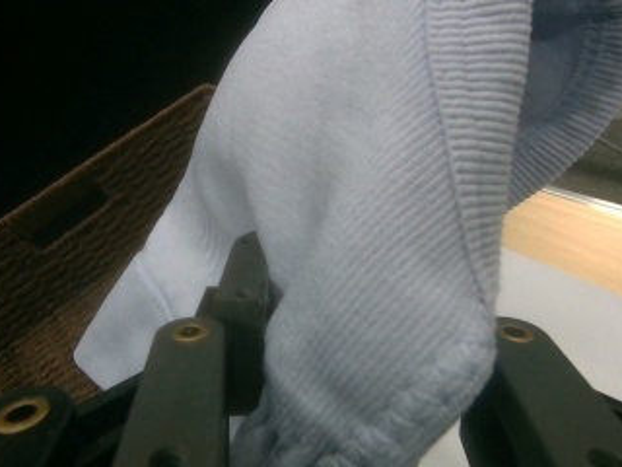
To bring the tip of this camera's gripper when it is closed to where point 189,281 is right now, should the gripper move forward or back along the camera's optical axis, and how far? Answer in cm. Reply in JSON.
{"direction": "forward", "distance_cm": 3.3}

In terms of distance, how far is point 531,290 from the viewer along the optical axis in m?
0.341

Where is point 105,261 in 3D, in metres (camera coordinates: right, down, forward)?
(-0.220, 0.030, 0.442)

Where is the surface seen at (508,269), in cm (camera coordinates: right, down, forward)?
(16.4, 3.0, 35.9)

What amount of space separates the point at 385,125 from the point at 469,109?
0.012 meters

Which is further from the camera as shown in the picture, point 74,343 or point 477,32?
point 74,343

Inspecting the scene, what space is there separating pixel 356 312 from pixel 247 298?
0.94 inches

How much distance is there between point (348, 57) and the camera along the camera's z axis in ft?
0.258

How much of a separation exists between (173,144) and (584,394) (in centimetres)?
43.9

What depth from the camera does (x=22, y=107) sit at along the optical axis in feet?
1.216

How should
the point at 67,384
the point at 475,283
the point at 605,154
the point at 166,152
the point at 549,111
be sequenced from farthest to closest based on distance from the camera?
the point at 605,154 → the point at 166,152 → the point at 67,384 → the point at 549,111 → the point at 475,283

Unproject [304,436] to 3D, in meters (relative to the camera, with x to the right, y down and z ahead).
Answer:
(-0.001, 0.033, 0.068)

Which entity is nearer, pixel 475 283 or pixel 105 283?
pixel 475 283

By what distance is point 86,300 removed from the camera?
0.432 metres

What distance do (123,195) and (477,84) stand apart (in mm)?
423

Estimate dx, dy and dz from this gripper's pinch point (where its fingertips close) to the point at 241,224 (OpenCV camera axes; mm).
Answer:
(-23, -9, 7)

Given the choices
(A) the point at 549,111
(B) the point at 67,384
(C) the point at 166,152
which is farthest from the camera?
(C) the point at 166,152

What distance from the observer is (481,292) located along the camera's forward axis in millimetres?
62

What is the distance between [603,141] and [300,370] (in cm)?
162.3

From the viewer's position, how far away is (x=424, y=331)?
61mm

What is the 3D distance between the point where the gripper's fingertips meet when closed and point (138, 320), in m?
0.090

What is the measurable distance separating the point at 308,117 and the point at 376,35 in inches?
0.79

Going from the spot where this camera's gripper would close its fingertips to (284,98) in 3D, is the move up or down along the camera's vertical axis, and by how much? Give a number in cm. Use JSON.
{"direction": "up", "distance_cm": 3.6}

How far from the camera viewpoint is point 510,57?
0.062 meters

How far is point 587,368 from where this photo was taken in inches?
11.57

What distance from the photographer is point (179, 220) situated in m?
0.159

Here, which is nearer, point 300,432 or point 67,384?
point 300,432
